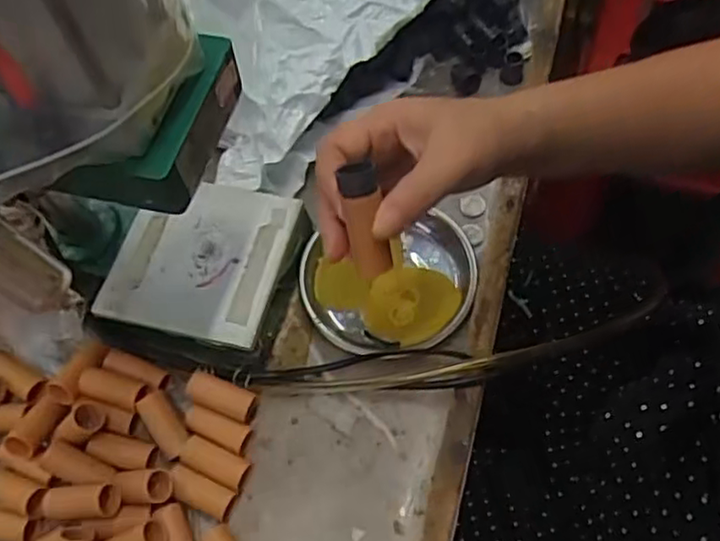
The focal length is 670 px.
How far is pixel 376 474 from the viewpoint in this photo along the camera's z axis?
45.1 centimetres

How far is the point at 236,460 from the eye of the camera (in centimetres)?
44.8

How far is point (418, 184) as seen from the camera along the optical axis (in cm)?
33.7

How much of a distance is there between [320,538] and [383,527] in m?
0.041

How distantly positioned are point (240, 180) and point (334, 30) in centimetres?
13.8

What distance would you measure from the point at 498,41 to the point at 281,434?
37.7 cm

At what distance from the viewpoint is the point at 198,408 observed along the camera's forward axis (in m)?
0.458

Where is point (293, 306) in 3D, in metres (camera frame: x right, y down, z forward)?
(-0.051, 0.028, 0.513)

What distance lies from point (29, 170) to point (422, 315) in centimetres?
29.4

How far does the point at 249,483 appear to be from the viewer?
45.4cm

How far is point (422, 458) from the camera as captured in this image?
1.482ft

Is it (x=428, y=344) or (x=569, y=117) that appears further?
(x=428, y=344)

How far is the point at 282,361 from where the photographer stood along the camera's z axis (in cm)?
49.0

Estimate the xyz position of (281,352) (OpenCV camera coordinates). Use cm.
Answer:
(-5.8, 6.1, 49.6)

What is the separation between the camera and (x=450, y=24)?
600mm

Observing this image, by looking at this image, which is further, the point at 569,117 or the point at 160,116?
the point at 569,117

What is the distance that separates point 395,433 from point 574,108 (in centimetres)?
24.0

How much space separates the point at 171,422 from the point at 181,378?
0.044 metres

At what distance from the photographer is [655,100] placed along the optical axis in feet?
1.337

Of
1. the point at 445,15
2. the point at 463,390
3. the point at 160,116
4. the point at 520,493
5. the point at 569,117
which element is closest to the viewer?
the point at 160,116

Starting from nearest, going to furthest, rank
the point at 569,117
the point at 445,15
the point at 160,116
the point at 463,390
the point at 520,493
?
the point at 160,116 < the point at 569,117 < the point at 463,390 < the point at 520,493 < the point at 445,15

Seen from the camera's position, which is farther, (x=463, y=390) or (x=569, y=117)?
(x=463, y=390)

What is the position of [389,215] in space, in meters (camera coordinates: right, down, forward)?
(0.014, -0.027, 0.332)
